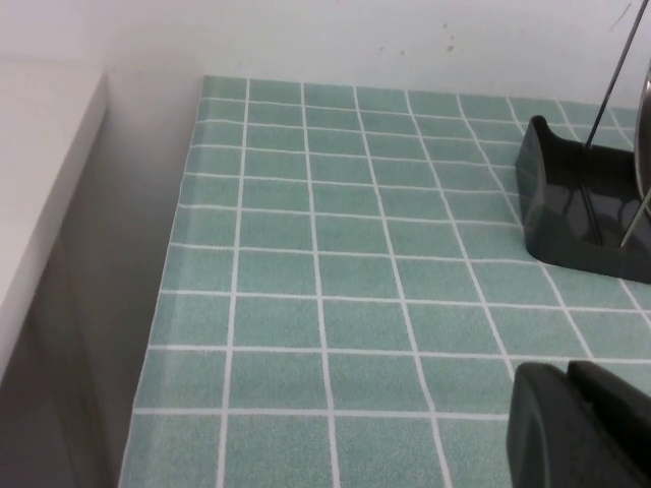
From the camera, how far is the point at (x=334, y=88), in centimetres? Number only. 60.5
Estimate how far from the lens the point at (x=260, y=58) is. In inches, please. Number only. 23.1
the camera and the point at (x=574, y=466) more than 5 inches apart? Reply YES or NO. NO
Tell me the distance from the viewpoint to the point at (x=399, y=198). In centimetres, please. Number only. 46.1
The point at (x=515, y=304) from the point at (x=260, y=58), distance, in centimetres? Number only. 34.7
